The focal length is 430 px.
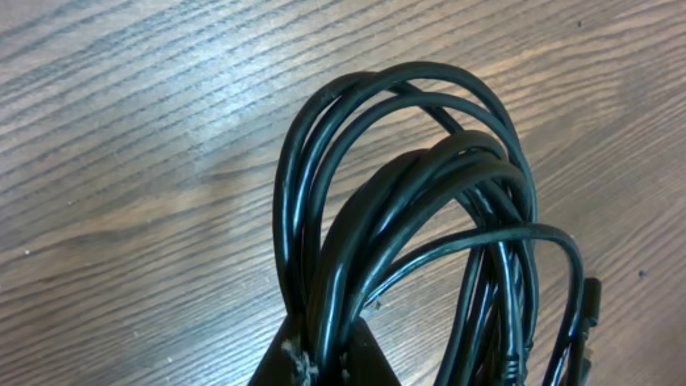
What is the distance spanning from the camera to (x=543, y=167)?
30.7 centimetres

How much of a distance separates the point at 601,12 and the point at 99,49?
336 mm

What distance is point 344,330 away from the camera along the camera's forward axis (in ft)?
0.284

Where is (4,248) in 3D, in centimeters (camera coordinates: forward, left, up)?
(19.3, 15.7, -2.6)

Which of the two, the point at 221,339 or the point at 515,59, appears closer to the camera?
the point at 221,339

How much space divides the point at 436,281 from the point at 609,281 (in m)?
0.162

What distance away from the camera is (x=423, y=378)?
0.285 meters

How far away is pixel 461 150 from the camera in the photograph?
0.108m

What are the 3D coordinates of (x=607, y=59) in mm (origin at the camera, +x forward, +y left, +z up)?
(322, -200, 101)

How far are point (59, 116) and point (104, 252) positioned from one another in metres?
0.069

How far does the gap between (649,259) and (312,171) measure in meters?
0.371

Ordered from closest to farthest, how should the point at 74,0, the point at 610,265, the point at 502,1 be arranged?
the point at 74,0 → the point at 502,1 → the point at 610,265

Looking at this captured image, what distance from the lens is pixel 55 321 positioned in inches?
8.00

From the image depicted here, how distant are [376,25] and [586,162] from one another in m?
0.194

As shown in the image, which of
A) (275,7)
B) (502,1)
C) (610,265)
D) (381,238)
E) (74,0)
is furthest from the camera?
(610,265)

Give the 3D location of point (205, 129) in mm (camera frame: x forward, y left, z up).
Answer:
(221, 72, 33)

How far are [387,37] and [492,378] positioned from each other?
0.632ft

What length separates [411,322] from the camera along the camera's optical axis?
27.8 cm

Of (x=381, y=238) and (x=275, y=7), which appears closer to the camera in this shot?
(x=381, y=238)

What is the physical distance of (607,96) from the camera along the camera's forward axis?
32.5 centimetres

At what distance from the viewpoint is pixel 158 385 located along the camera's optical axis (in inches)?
8.79

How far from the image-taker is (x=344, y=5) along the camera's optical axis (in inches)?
9.58

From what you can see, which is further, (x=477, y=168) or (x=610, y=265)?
(x=610, y=265)
